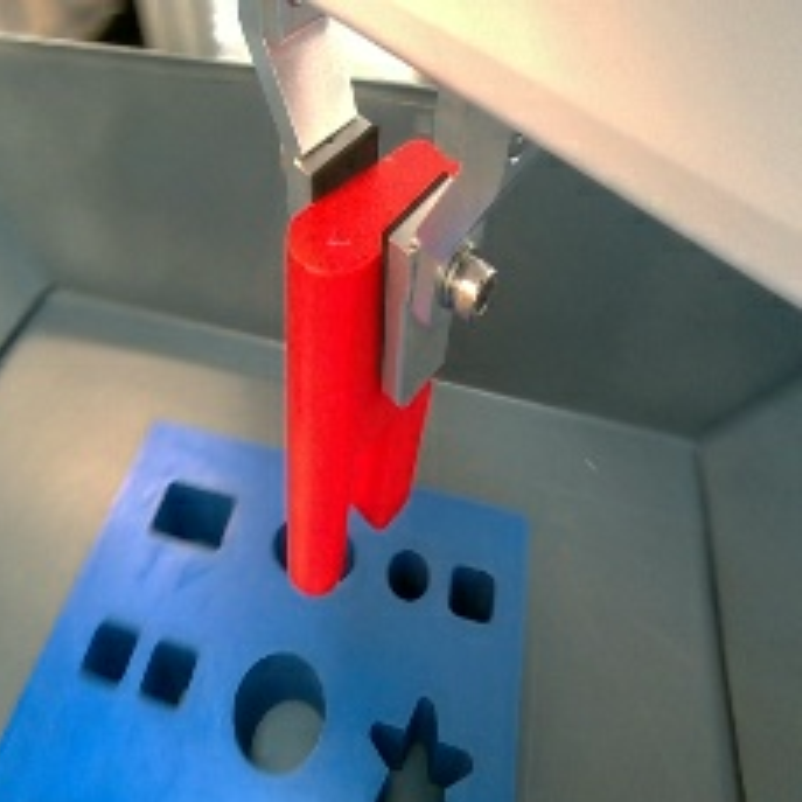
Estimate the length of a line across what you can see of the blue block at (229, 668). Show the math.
Actual size: about 23.0 cm
Opposite edges: (41, 659), (516, 682)
Size in the image = sqrt((516 - 41)^2 + (682 - 659)^2) = 476 px
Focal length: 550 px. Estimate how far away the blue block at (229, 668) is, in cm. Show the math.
Distance from the camera = focal length * actual size / size in the image = 550 * 23.0 / 476 = 26.6 cm
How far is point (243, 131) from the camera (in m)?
0.364
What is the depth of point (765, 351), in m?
0.340
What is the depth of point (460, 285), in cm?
11.2
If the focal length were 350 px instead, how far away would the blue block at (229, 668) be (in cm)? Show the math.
Distance from the camera = focal length * actual size / size in the image = 350 * 23.0 / 476 = 16.9 cm
